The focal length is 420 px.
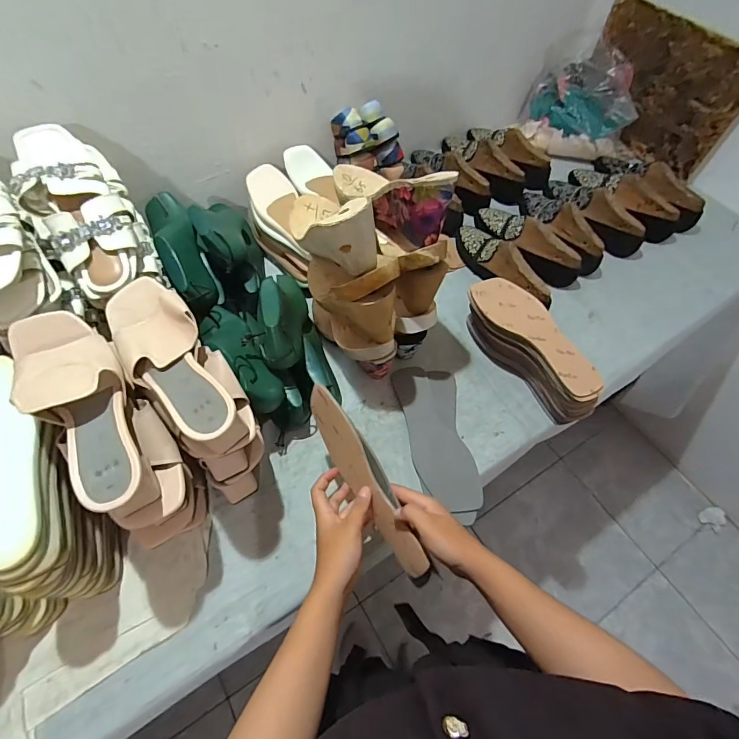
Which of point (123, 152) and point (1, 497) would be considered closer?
point (1, 497)

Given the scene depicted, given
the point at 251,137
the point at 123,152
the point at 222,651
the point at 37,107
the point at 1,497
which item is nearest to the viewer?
the point at 1,497

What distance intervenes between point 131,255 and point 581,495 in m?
1.39

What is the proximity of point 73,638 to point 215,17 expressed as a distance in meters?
0.85

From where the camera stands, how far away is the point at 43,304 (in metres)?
0.53

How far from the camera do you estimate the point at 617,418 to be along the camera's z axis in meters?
1.45

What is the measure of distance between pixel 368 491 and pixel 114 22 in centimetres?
68.6

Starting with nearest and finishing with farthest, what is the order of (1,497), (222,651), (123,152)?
1. (1,497)
2. (222,651)
3. (123,152)

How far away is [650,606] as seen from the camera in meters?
1.17

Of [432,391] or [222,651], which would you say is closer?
[222,651]

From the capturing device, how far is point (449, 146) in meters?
0.99

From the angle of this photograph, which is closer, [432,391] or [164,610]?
[164,610]

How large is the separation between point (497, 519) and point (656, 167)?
99.8 centimetres

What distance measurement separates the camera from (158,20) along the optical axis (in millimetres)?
567

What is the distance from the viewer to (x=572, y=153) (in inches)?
38.62

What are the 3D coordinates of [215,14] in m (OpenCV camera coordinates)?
(-0.220, -0.509, 0.600)

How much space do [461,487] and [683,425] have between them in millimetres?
1080

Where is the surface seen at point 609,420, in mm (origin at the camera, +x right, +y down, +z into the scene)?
(828, 175, 1443)

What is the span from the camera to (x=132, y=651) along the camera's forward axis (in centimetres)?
51.1

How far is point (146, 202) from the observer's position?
2.404ft

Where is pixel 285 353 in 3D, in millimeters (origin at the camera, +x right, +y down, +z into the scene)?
(-116, -23, 578)

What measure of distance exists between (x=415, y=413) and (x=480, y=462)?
0.406 ft

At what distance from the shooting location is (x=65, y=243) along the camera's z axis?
20.54 inches
